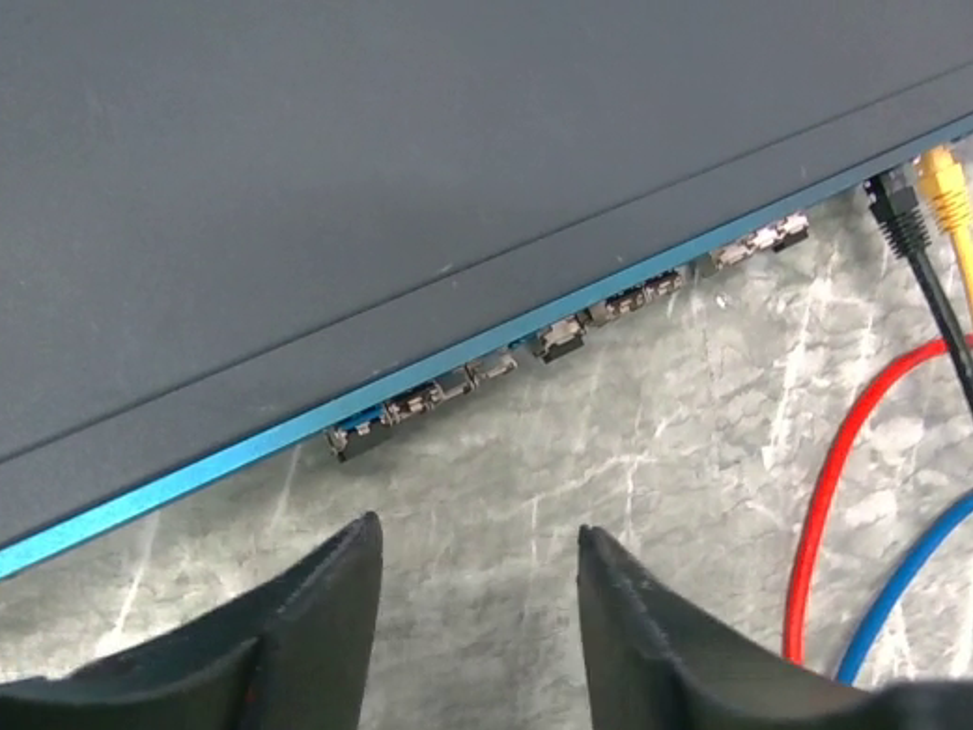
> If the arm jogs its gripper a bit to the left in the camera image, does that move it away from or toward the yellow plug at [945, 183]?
Away from
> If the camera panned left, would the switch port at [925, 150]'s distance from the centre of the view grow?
Yes
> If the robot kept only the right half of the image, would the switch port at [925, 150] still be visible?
Yes
